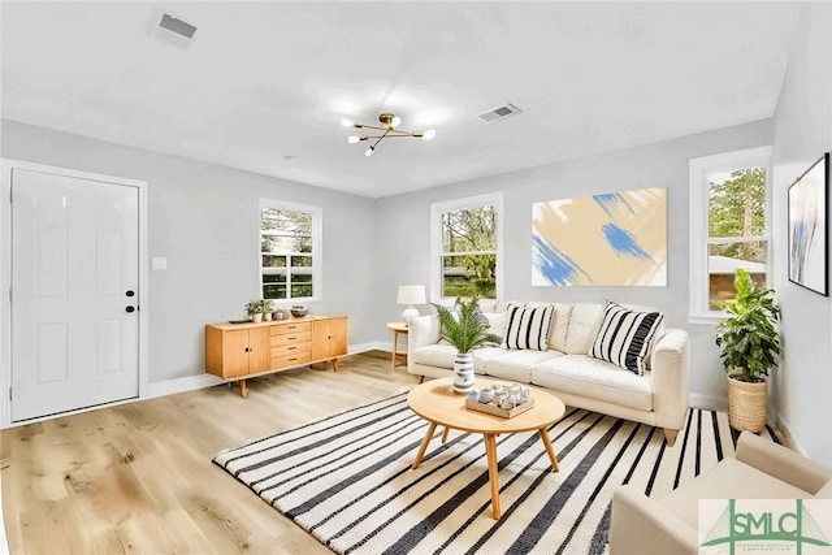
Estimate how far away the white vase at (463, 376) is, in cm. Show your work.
Opposite edges: (463, 353), (463, 394)
Physical span ~ 26.9 cm
Apparent span = 394 - 353 = 41 px
Focal length ~ 400 px
Depth = focal length * physical span / apparent span = 400 * 26.9 / 41 = 262.4 cm
